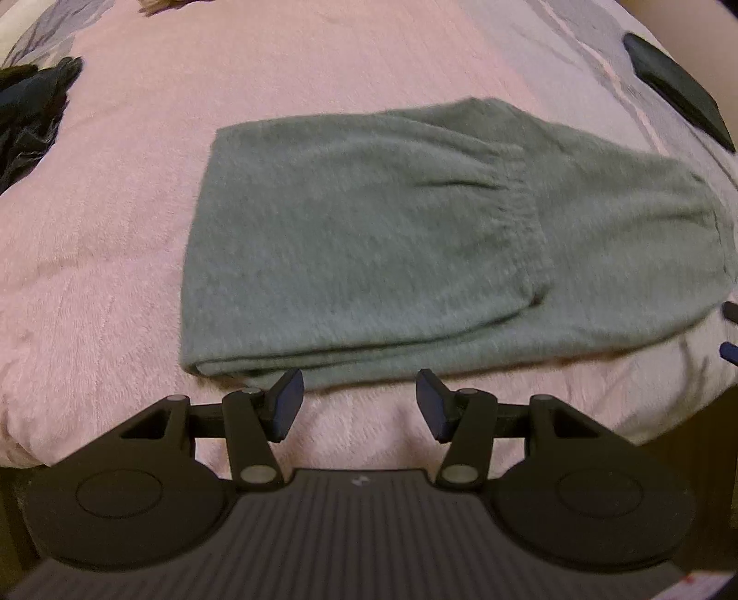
**Question:** I need to know which is nearer the camera, the surface at [337, 123] or the surface at [536, 48].
**Answer:** surface at [337, 123]

**Question:** If you stretched a string from the surface at [217, 298] straight to the surface at [359, 413], how long would it be? (in inches) A rough figure will do. Number only.
**Answer:** 5

**Question:** Now determine: the surface at [199, 277] or the surface at [285, 129], which is farther from the camera?
**Answer:** surface at [285, 129]

**Question:** What is the depth value of the surface at [625, 186]? (in inches) A rough figure will do. Number only.
**Answer:** 11

**Question:** What depth does the camera see the surface at [359, 413] at? (in inches) A rough figure will do. Number only.
**Answer:** 8

**Question:** Camera-to-surface at [217, 298] range? (in inches) A rough figure will do. Number only.
**Answer:** 9

